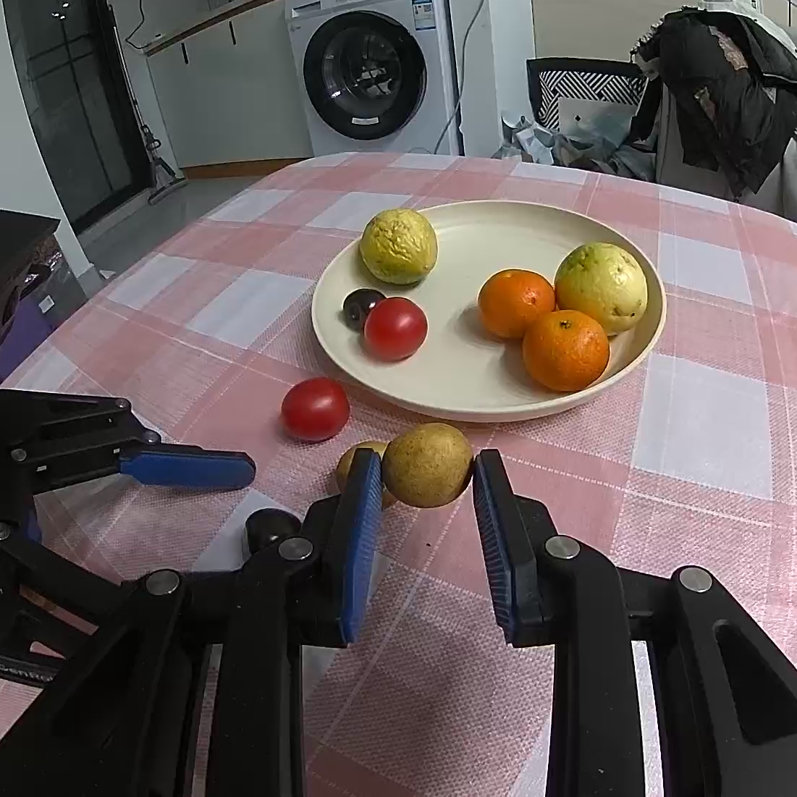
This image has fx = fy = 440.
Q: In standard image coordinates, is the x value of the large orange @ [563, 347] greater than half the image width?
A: yes
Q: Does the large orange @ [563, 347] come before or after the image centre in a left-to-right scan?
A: after
